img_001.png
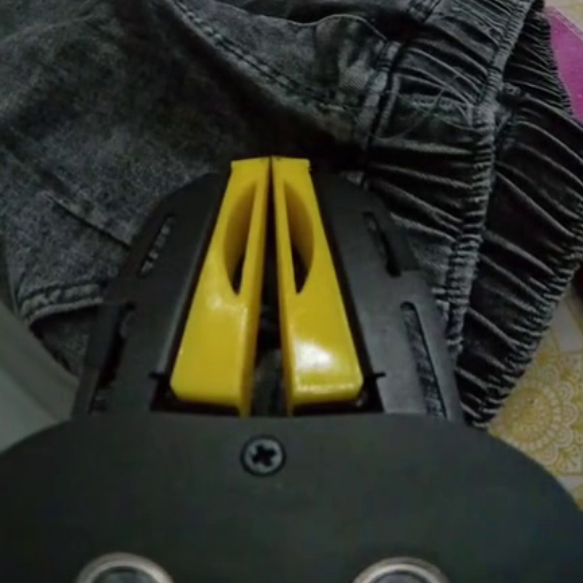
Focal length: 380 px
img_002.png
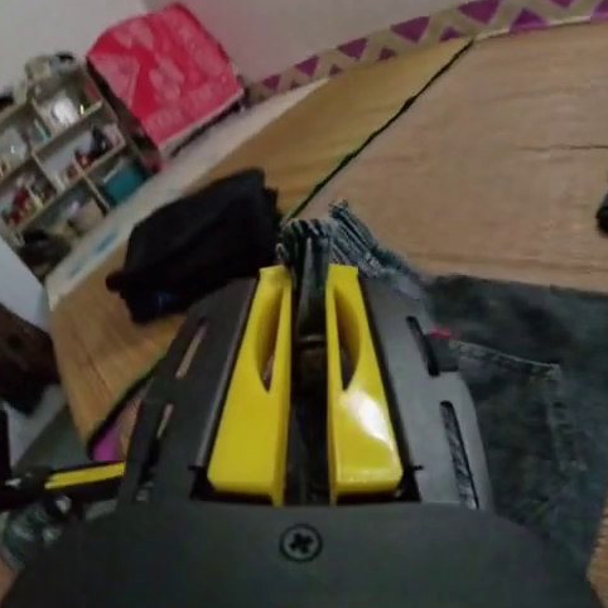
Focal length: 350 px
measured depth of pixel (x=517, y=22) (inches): 46.8
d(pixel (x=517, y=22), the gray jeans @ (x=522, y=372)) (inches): 73.5
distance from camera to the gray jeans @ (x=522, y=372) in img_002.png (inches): 11.7
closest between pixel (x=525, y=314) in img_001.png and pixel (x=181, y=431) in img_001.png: pixel (x=181, y=431) in img_001.png
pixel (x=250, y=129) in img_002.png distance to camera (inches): 76.5
